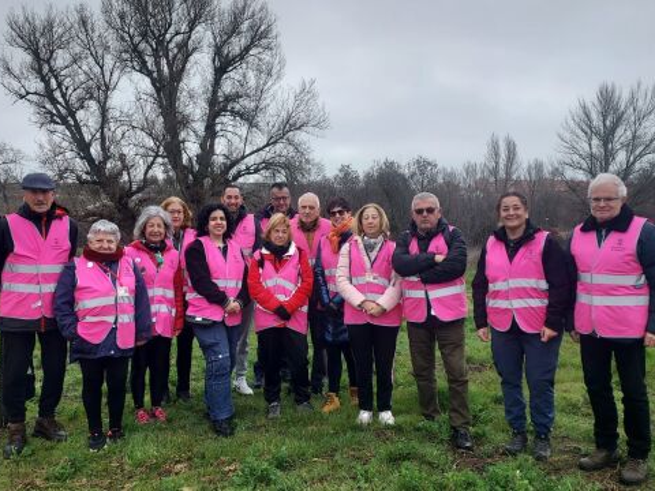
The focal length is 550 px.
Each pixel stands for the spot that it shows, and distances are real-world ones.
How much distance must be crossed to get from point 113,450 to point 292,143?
78.9 feet

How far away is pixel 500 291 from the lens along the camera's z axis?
15.3 ft

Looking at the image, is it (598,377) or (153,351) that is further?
(153,351)

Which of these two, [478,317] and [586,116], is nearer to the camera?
[478,317]

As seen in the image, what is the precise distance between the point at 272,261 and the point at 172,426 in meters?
1.88

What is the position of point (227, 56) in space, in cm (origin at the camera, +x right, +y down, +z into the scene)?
(-520, -979, 2852)

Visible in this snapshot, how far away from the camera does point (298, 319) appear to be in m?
5.51

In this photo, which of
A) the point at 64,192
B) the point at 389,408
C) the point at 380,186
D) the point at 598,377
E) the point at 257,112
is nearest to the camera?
the point at 598,377

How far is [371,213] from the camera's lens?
5.31m

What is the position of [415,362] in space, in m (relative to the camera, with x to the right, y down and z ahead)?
(0.82, 1.08, 5.18)

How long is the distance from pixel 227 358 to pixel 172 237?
4.64ft

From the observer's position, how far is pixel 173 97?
89.8ft

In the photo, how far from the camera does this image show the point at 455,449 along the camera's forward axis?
15.6 feet

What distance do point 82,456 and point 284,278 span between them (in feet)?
7.73

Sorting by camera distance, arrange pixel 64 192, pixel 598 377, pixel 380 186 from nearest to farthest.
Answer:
pixel 598 377 < pixel 64 192 < pixel 380 186

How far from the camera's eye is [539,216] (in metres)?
42.4

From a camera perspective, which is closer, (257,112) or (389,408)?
(389,408)

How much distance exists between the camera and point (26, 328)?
15.7 ft

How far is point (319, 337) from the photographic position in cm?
606

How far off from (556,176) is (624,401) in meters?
42.2

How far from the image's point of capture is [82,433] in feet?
17.2

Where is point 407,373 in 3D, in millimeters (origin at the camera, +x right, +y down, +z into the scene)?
(1059, 1697, 7405)

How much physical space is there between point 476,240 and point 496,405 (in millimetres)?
28942
